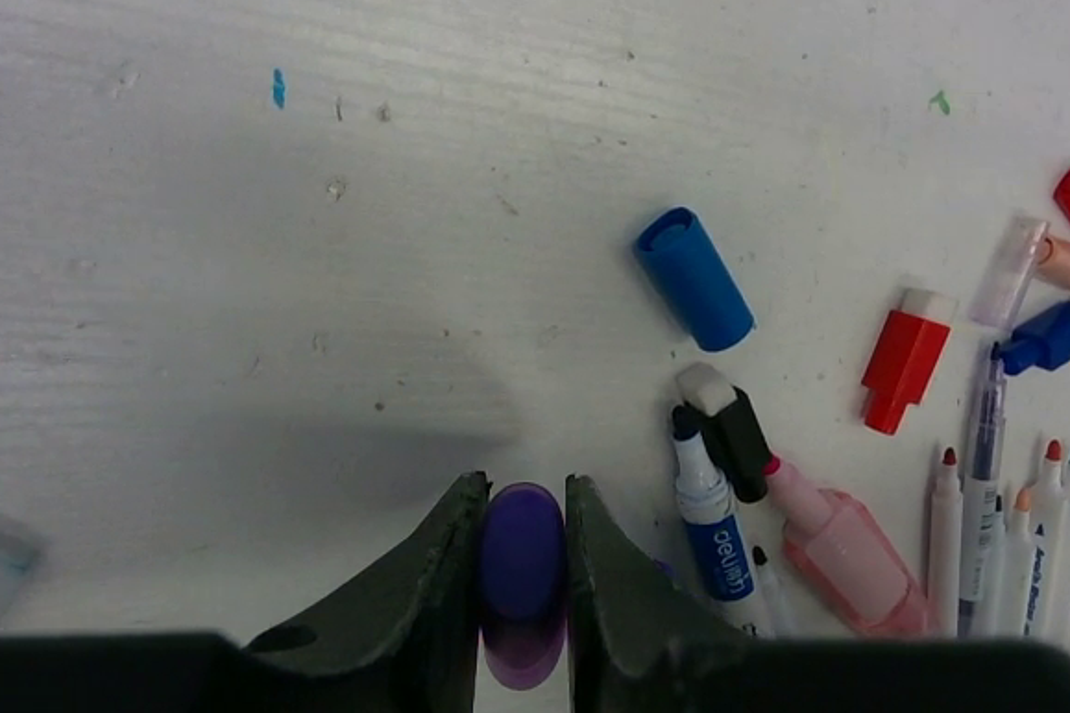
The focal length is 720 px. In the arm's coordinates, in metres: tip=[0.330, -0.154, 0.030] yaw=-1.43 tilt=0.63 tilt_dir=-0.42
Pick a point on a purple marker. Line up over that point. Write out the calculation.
Purple marker: at (522, 542)
Going straight down, the gripper lands at: (507, 446)
Gap right in the picture ~ -0.010 m (measured parallel to the ground, though from here the point appears right of the landing spot)
Gap up in the picture ~ 0.001 m
Picture right, in the arm's axes = (cos(yaw), sin(yaw)) = (cos(-1.43), sin(-1.43)) = (0.140, -0.990)
Picture up, in the arm's axes = (-sin(yaw), cos(yaw)) = (0.990, 0.140)
Move = gap right * picture right + gap up * picture up = -0.010 * (0.140, -0.990) + 0.001 * (0.990, 0.140) = (0.000, 0.010) m
New position = tip + move = (0.330, -0.154) + (0.000, 0.010) = (0.330, -0.144) m
Distance to move = sqrt(0.000**2 + 0.010**2) = 0.010 m
Already lined up (within 0.02 m)? 0.010 < 0.02, so yes
